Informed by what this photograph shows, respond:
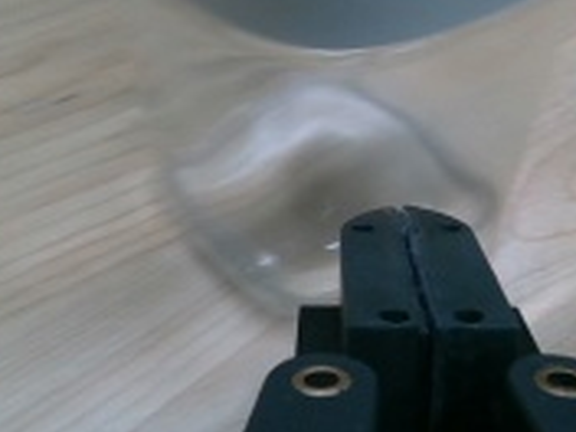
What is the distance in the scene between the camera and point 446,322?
8.1cm

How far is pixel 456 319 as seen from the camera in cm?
8.4

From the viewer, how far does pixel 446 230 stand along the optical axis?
12.0 cm

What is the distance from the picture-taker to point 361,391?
72mm
